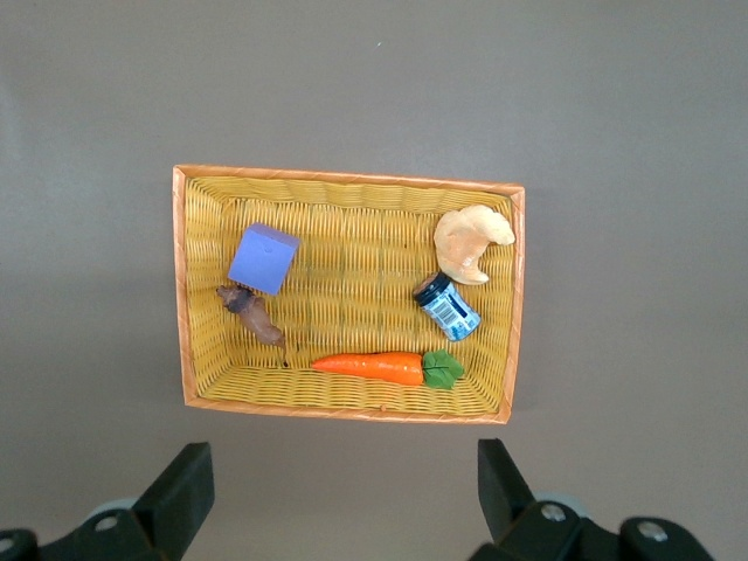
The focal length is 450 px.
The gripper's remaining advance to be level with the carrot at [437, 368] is 38.6cm.
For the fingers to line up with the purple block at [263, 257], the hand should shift 11.3cm to the left.
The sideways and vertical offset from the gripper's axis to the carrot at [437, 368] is 9.0cm to the right and 9.2cm down.
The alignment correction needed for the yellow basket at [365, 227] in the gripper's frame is 0.0cm to the right and 8.1cm up.
